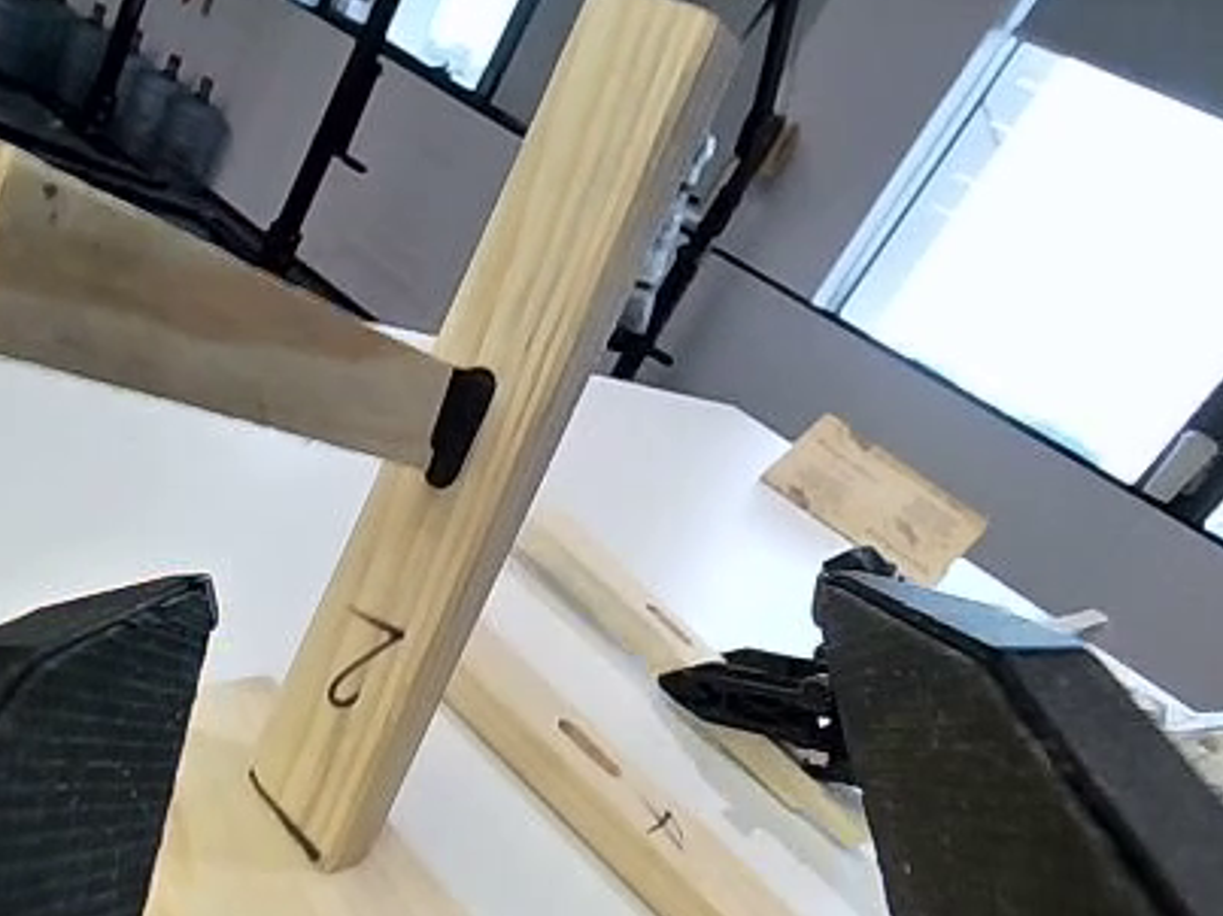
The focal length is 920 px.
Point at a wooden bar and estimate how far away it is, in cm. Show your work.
Location: (641, 68)
Opposite edges: (301, 841), (674, 1)
Span in pixels = sqrt((674 - 301)^2 + (841 - 1)^2) = 919 px
Real span: about 21.3 cm
Distance from the camera = focal length * real span / span in pixels = 920 * 21.3 / 919 = 21.3 cm
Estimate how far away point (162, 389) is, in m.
0.138
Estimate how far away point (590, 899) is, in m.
0.292
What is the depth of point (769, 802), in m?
0.398
